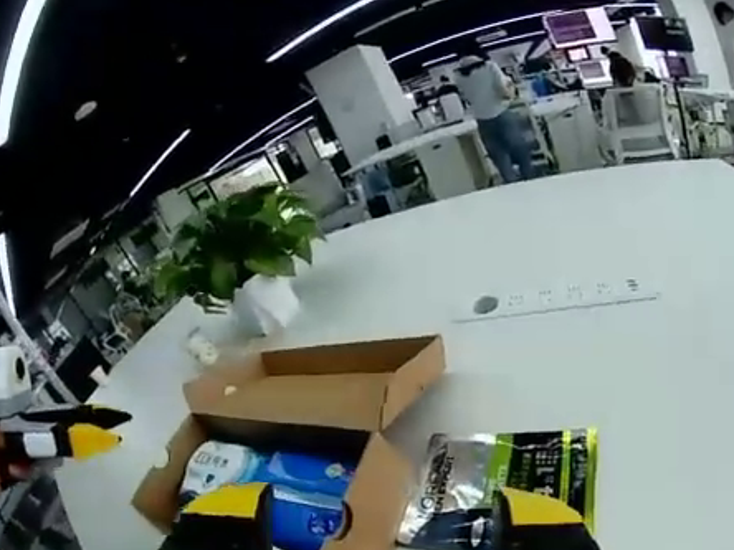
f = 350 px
how much behind the green-and-silver foil pouch at (506, 479) is the spot at (86, 357)
A rough figure will do. Say it as you would aloud. Answer: One hundred sixty centimetres
Which is further into the scene, the spot at (109, 240) or the spot at (612, 526)? Answer: The spot at (109, 240)
The spot at (298, 321) — depth? A rough figure will do. Say it as you would aloud. Answer: Seventy-one centimetres
What is the depth value of the spot at (506, 154)? A rough figure will do. Say it as you would aloud. Answer: Two hundred forty-eight centimetres
What distance is the spot at (462, 185) from the camera at? A rough figure will do. Say it as you would aloud. Answer: Three hundred three centimetres
Distance of the spot at (587, 162) from the lens? A rough figure will do. Say it as you would aloud. Answer: Two hundred forty-seven centimetres
How much distance lies between the green-and-silver foil pouch at (506, 479) and the spot at (86, 357), point to point? A rough figure will do. Say it as you would aloud. Answer: Two hundred sixty-seven centimetres
